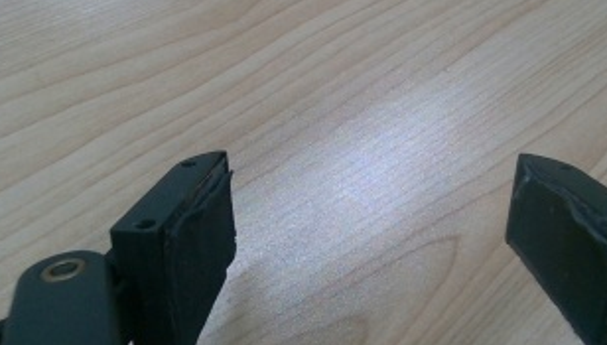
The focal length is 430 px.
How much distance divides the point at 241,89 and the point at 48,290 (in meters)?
0.106

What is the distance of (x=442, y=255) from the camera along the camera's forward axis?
12.8 cm

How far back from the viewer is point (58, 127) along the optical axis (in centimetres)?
15.0

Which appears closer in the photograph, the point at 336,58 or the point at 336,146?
the point at 336,146

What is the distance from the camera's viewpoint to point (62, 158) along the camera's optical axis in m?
0.144

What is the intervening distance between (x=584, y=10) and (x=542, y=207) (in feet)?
0.508

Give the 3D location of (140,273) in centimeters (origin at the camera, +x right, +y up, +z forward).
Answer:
(-2.7, -1.7, 7.3)

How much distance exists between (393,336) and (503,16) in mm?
150

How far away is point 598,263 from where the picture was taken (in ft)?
0.229

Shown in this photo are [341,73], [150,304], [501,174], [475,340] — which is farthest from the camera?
[341,73]

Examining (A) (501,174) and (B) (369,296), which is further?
(A) (501,174)

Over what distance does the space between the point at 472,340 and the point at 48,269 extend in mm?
103

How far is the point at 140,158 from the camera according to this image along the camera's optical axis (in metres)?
0.144

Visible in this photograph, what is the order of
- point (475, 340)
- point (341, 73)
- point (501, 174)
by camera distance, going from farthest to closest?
point (341, 73)
point (501, 174)
point (475, 340)

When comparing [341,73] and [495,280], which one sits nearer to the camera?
[495,280]

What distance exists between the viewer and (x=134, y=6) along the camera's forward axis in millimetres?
181

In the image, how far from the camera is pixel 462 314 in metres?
0.118

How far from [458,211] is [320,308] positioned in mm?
55

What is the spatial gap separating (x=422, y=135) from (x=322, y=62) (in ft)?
0.160

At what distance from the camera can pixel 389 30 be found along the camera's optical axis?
17.8 centimetres

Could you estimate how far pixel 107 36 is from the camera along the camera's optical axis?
172mm

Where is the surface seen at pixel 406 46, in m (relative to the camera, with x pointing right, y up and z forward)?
(0.043, 0.052, 0.174)

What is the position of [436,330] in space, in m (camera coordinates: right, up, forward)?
(0.038, -0.045, 0.116)
